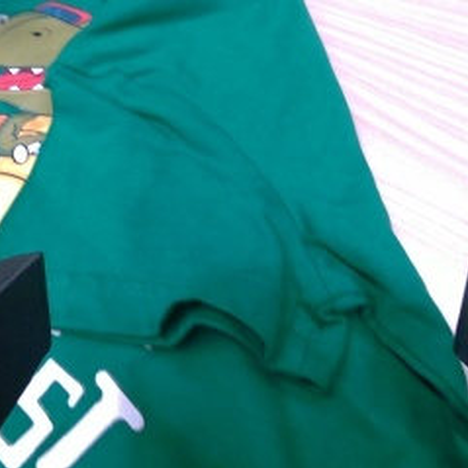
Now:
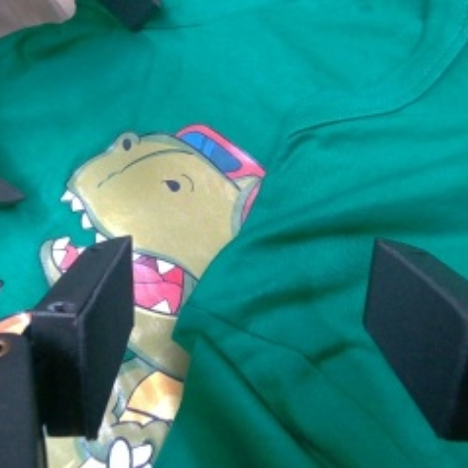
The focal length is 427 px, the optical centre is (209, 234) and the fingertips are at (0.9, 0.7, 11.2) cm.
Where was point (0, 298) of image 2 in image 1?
out of view
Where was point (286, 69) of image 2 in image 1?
out of view
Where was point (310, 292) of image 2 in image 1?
[126, 53]
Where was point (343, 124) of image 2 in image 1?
out of view
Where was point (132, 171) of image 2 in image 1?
[8, 33]
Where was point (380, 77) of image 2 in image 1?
out of view
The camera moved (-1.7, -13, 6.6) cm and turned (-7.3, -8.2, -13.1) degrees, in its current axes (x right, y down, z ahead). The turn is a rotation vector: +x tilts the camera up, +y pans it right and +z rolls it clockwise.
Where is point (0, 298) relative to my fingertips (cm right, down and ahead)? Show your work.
Match in image 1: out of view, so can't triangulate
Depth ≈ 13.3 cm
Right of the camera = (x - centre x) * depth / focal length = (0 - 209) * 13.3 / 427 = -6.5 cm
Down from the camera = (y - centre y) * depth / focal length = (298 - 234) * 13.3 / 427 = 2.0 cm
From the fingertips = (right, down, depth) - fingertips = (-6.5, 2.0, 13.3) - (0.9, 0.7, 11.2) = (-7.4, 1.3, 2.1) cm
Between the fingers? no
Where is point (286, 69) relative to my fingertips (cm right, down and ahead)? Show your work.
Match in image 1: out of view, so can't triangulate
Depth ≈ 16.6 cm
Right of the camera = (x - centre x) * depth / focal length = (286 - 209) * 16.6 / 427 = 3.0 cm
Down from the camera = (y - centre y) * depth / focal length = (69 - 234) * 16.6 / 427 = -6.4 cm
From the fingertips = (right, down, depth) - fingertips = (3.0, -6.4, 16.6) - (0.9, 0.7, 11.2) = (2.1, -7.1, 5.4) cm
Between the fingers? no
